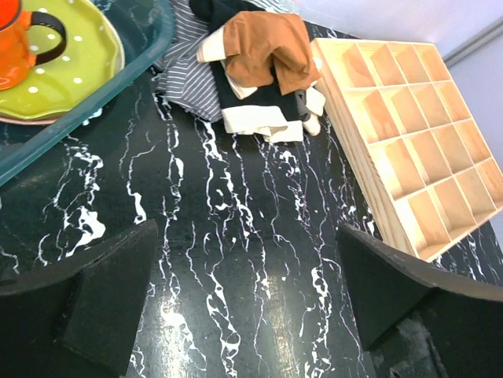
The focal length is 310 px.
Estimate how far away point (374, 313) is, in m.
0.11
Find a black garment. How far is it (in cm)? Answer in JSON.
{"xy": [215, 12], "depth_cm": 41.0}
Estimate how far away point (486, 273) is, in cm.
66.9
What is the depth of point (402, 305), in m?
0.09
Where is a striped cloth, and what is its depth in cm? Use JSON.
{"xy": [185, 83], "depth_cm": 41.2}
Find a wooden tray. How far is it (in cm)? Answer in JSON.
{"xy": [402, 161], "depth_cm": 60.0}
